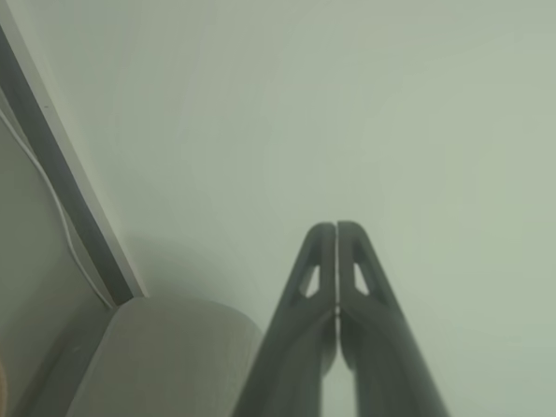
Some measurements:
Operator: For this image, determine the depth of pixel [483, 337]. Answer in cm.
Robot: 87.0 cm
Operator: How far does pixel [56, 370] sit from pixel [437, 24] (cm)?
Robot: 73.8 cm
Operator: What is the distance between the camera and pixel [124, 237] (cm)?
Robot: 86.3 cm
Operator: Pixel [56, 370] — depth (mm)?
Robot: 734 mm
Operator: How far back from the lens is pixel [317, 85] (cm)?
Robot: 63.2 cm
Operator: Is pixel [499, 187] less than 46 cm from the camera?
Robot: No
